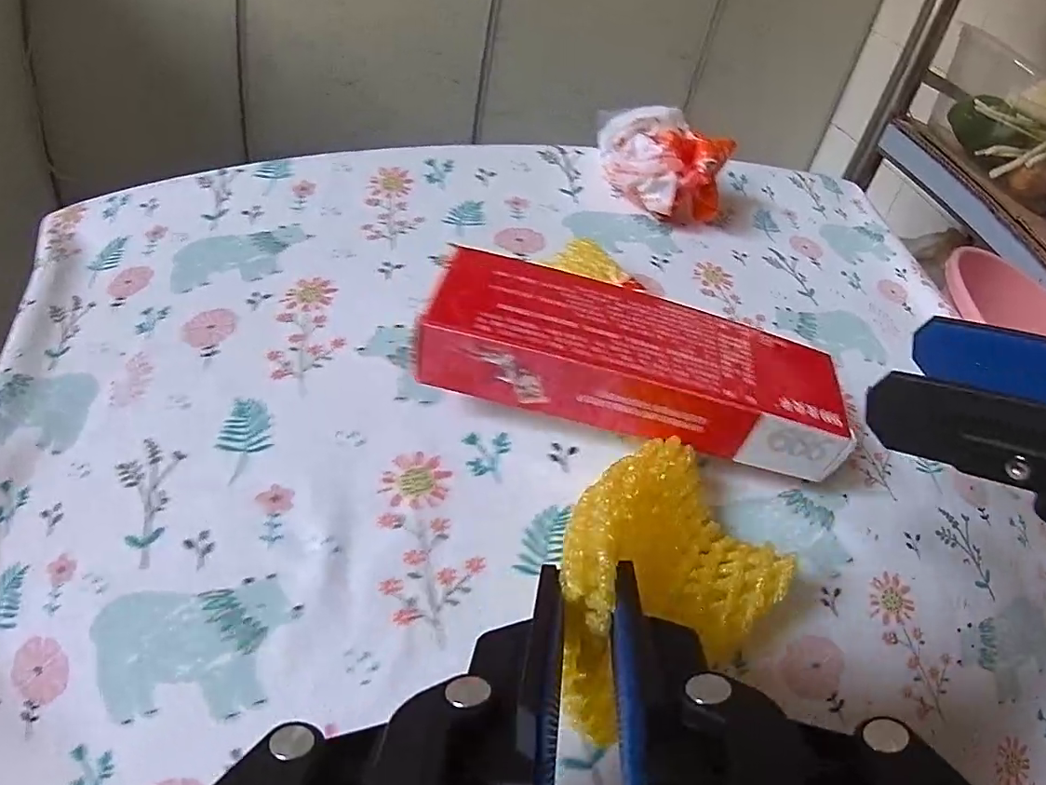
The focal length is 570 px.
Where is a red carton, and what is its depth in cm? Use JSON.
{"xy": [512, 332], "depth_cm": 15.8}
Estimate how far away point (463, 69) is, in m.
0.78
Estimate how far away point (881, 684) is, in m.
0.15
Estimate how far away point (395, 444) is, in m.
0.17
